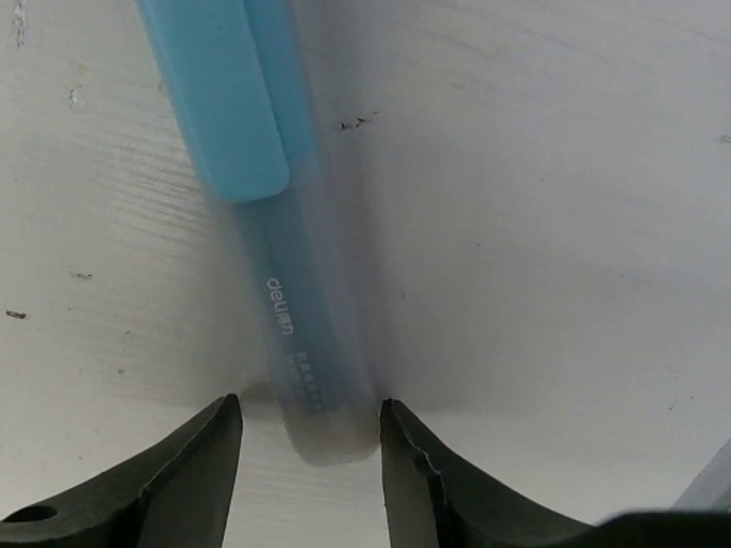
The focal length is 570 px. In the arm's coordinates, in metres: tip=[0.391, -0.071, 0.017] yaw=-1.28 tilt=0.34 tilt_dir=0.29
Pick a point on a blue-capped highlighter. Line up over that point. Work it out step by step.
Blue-capped highlighter: at (224, 44)
Going straight down, the gripper lands at: (309, 409)
Error right in the picture ≈ -0.012 m
Error up in the picture ≈ 0.086 m
Picture right, in the arm's axes = (cos(yaw), sin(yaw)) = (cos(-1.28), sin(-1.28)) = (0.287, -0.958)
Picture up, in the arm's axes = (-sin(yaw), cos(yaw)) = (0.958, 0.287)
Move = error right × picture right + error up × picture up = -0.012 × (0.287, -0.958) + 0.086 × (0.958, 0.287) = (0.079, 0.036) m
Target = tip + move = (0.391, -0.071) + (0.079, 0.036) = (0.470, -0.035) m
Distance to move = √(0.079² + 0.036²) = 0.087 m
Lined up before moving (within 0.02 m)? 0.087 ≥ 0.02, so no
